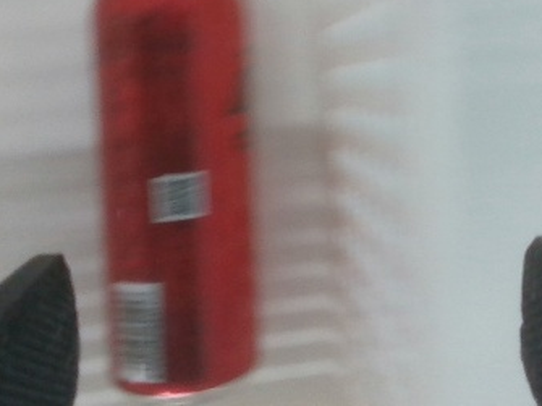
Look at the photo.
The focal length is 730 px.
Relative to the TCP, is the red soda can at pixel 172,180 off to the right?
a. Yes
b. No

b

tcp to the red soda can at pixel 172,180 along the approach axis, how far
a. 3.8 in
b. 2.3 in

a

